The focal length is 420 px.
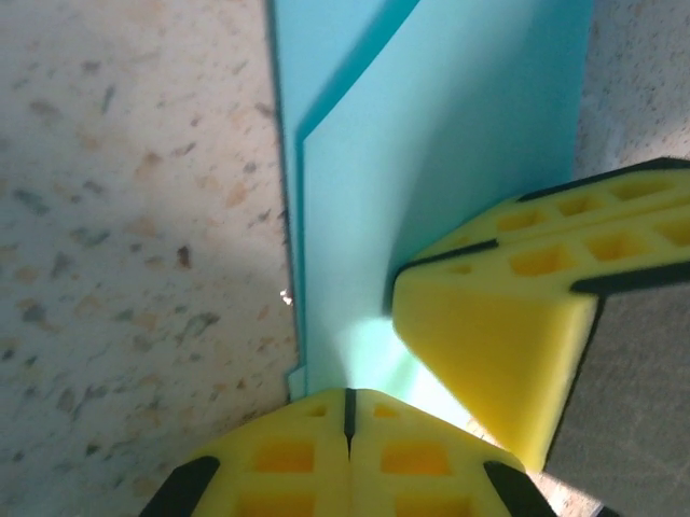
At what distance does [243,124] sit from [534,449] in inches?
2.78

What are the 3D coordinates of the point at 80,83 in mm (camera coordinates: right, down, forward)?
(-32, -21, 50)

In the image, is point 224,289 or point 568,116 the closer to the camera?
point 224,289

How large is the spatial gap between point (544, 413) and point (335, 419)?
3.5 cm

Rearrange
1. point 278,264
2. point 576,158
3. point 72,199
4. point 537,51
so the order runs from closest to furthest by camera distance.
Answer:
point 72,199
point 278,264
point 537,51
point 576,158

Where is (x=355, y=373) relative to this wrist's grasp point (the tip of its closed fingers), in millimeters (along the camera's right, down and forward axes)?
(1, -8, 1)

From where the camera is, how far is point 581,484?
0.070 metres

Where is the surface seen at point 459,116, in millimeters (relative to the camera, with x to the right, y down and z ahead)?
(25, -30, 90)

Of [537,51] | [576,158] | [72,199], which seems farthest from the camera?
[576,158]

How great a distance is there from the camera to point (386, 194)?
8.4 cm

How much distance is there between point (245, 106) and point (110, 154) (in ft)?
0.066

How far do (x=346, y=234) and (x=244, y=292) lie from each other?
22 millimetres

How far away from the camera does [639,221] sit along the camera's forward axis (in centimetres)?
7.3

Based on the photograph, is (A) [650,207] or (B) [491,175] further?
(B) [491,175]

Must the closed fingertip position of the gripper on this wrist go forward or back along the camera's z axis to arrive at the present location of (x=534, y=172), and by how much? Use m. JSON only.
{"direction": "forward", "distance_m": 0.021}

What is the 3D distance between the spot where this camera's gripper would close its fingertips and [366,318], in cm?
2.2

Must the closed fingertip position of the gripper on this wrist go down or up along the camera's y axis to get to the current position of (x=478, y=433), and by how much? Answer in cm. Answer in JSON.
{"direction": "down", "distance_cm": 2.4}

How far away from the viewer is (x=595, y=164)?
13.5 centimetres

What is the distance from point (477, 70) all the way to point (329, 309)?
0.060 metres

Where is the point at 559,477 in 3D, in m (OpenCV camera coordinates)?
(0.036, 0.037, 0.070)

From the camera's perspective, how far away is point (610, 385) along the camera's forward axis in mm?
62

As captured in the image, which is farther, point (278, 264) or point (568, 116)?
point (568, 116)

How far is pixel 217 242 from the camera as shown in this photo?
66mm

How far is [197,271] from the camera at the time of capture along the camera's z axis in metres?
0.066

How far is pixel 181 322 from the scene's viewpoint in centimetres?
6.7

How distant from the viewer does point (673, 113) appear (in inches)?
6.34

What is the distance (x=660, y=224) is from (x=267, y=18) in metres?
0.072
